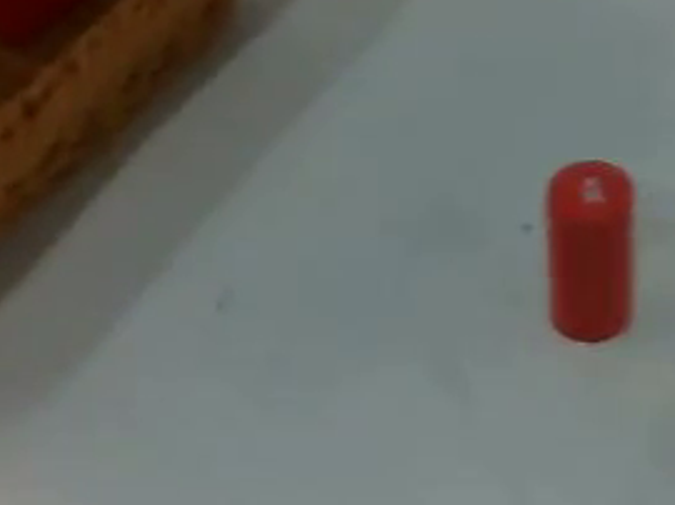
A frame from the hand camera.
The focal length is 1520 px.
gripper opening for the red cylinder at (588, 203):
0.026 meters
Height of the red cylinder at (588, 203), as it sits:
0.062 meters
